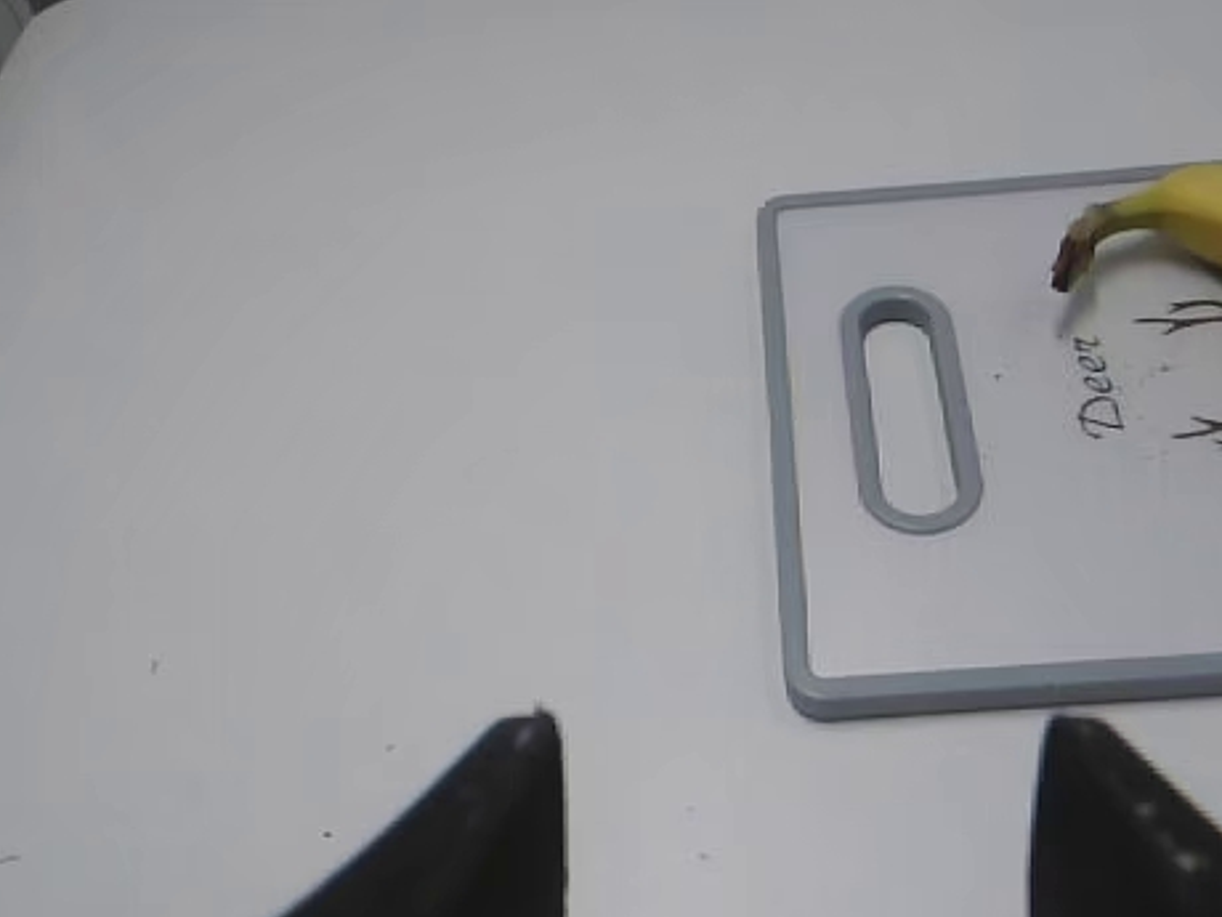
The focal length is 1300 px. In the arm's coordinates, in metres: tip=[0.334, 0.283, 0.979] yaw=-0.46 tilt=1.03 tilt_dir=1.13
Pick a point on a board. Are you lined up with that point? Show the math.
Board: at (1191, 668)
Where the gripper would land if it went straight down: below the picture
Offset right in the picture ≈ 0.108 m
Offset up in the picture ≈ 0.136 m
Picture right, in the arm's axes = (cos(yaw), sin(yaw)) = (cos(-0.46), sin(-0.46)) = (0.896, -0.444)
Picture up, in the arm's axes = (-sin(yaw), cos(yaw)) = (0.444, 0.896)
Move = offset right × picture right + offset up × picture up = 0.108 × (0.896, -0.444) + 0.136 × (0.444, 0.896) = (0.157, 0.074) m
Goal = tip + move = (0.334, 0.283) + (0.157, 0.074) = (0.491, 0.357) m
Length of the move = √(0.157² + 0.074²) = 0.174 m
Lined up (within 0.02 m)? 0.174 ≥ 0.02, so no
